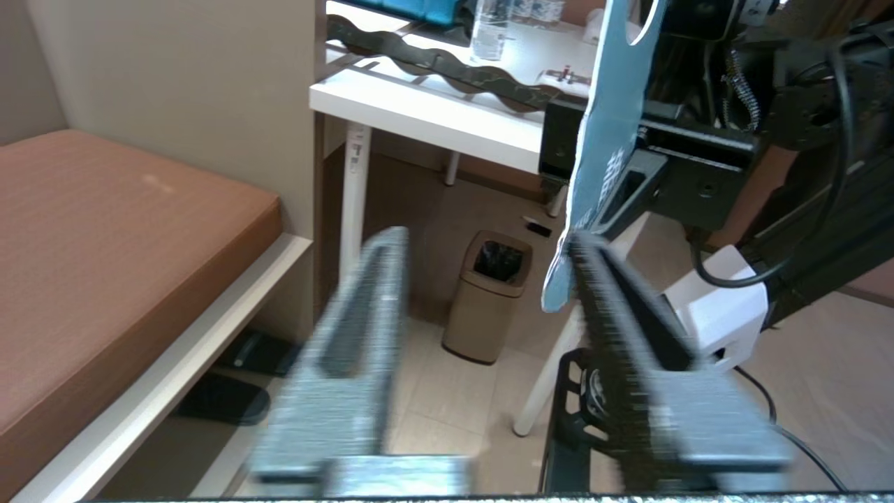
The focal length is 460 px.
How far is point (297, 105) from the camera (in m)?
0.70
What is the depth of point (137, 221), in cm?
65.7
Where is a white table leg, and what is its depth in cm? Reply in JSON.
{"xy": [358, 130], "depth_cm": 72.0}
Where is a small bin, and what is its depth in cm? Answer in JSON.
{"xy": [504, 287], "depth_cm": 106.0}
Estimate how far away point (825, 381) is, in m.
1.47
